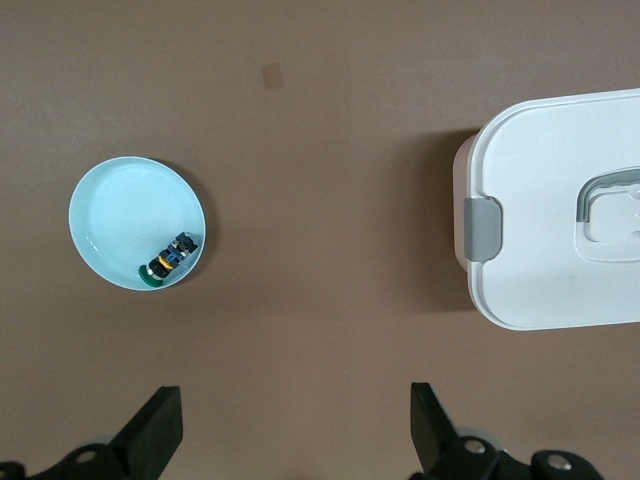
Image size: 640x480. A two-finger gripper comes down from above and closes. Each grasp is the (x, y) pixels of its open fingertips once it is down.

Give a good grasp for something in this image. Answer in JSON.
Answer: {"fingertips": [[152, 250], [172, 290]]}

